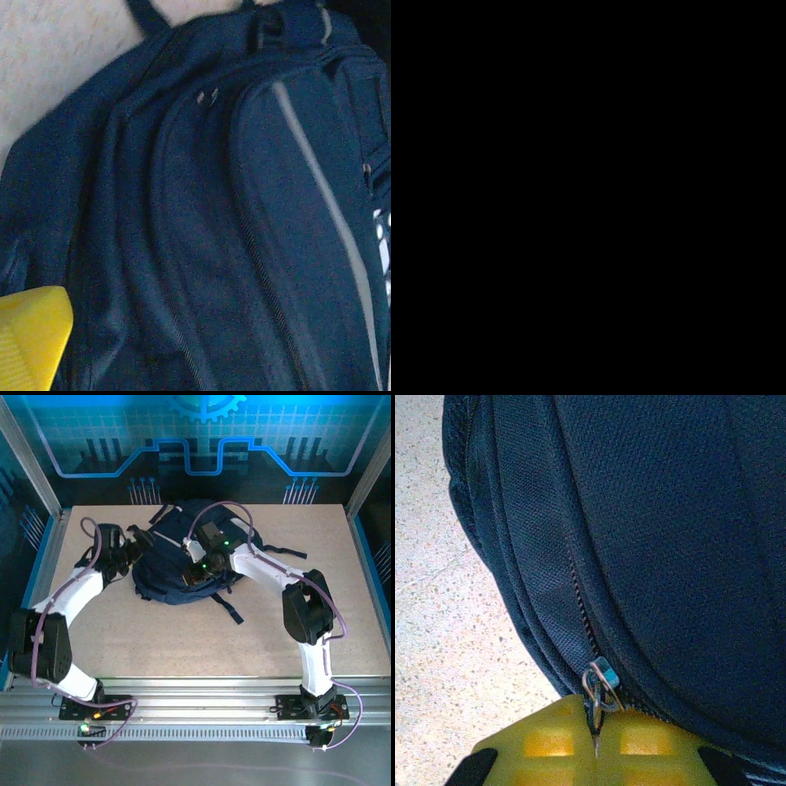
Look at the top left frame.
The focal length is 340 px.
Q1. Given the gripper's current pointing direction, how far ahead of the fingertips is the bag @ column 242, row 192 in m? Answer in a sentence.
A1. The bag @ column 242, row 192 is 0.071 m ahead.

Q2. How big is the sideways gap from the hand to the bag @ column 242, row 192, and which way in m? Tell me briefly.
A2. 0.002 m to the right, roughly.

